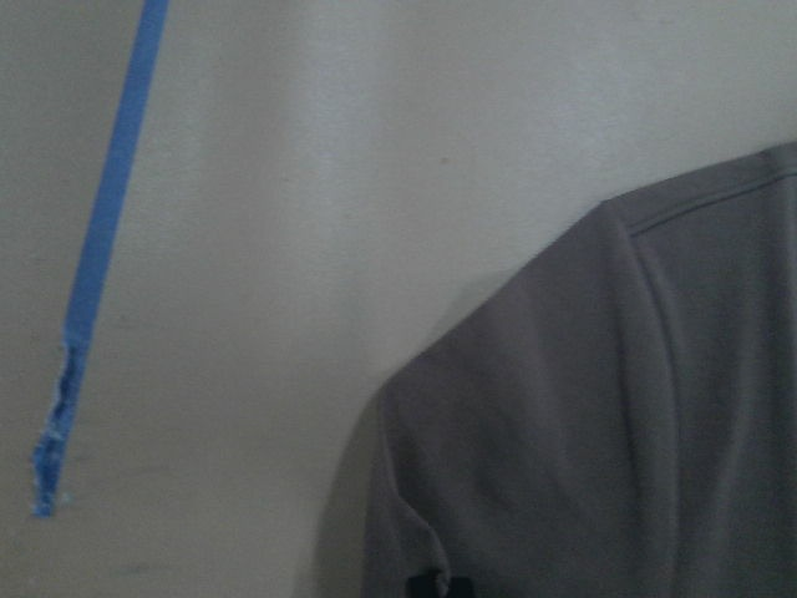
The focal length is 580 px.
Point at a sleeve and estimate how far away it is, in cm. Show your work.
Position in the image: (524, 476)
Edge pixels: (379, 401), (673, 401)
Apparent size = 673 - 379 = 294 px
Actual size: about 11.2 cm
Distance from the camera = focal length * actual size / apparent size = 580 * 11.2 / 294 = 22.1 cm
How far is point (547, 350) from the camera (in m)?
0.219
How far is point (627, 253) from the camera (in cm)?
23.3
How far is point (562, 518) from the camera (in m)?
0.203
